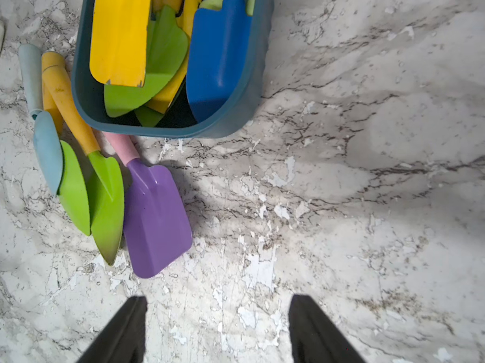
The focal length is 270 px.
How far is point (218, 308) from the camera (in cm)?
22.1
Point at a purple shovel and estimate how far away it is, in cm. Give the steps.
Pixel: (157, 214)
Opposite edges: (134, 145), (166, 266)
Apparent size = √((166 − 134)² + (266 − 145)²) = 125 px
Real size ≈ 11.4 cm
Distance from the camera = focal length × real size ÷ apparent size = 270 × 11.4 ÷ 125 = 24.6 cm
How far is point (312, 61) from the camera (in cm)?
21.0
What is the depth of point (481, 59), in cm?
16.7
